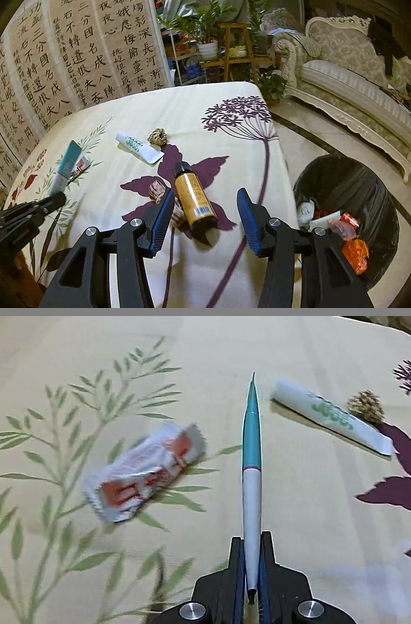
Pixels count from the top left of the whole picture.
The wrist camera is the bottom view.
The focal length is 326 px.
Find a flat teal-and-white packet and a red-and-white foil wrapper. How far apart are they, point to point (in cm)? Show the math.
Flat teal-and-white packet: at (253, 476), depth ≈ 13.7 cm
Red-and-white foil wrapper: at (146, 476), depth ≈ 16.1 cm
Offset across the image ≈ 5.5 cm
Depth offset = 16.1 − 13.7 = 2.4 cm
Straight-line distance = √(offset across the image² + depth offset²) = √(5.5² + 2.4²) = 6.0 cm
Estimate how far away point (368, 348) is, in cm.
32.7
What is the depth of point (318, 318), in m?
0.359
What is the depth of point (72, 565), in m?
0.133
